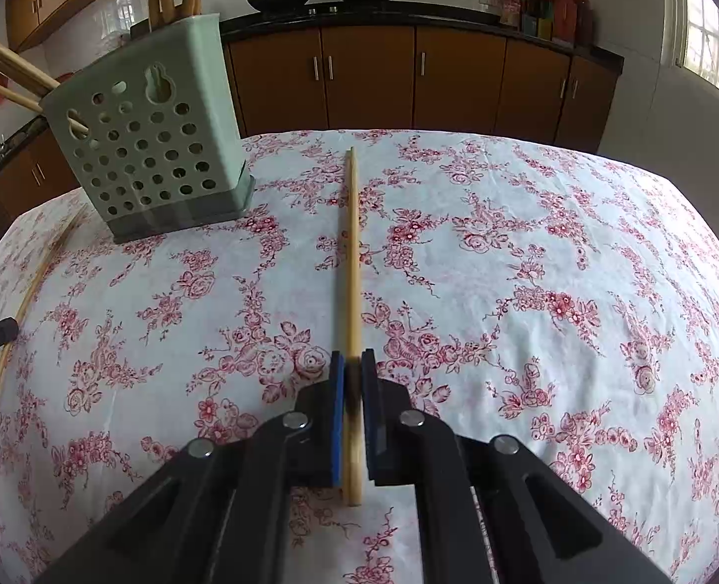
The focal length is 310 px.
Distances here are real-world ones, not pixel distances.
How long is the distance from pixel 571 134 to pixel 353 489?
1812 millimetres

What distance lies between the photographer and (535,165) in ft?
0.835

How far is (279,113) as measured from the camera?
1.119 m

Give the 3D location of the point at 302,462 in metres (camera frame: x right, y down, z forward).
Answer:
(-0.014, 0.044, 0.069)

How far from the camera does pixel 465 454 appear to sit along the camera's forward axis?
7.1 cm

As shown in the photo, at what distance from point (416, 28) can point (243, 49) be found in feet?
2.264

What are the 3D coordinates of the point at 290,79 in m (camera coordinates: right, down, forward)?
(-0.278, -0.863, 1.003)

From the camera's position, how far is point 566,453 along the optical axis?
0.317 ft

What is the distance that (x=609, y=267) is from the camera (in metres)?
0.165

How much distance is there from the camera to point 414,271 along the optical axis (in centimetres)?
16.4

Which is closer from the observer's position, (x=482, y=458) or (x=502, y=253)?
(x=482, y=458)

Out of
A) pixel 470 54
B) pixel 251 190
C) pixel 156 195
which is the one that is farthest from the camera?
pixel 470 54

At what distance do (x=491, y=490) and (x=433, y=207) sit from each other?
17.9 centimetres

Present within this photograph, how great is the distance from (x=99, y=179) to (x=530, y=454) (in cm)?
27.0

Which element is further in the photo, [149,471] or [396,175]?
[396,175]

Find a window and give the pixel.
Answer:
(711, 27)

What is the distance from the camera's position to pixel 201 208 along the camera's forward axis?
187 mm

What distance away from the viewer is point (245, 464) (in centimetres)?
6.0
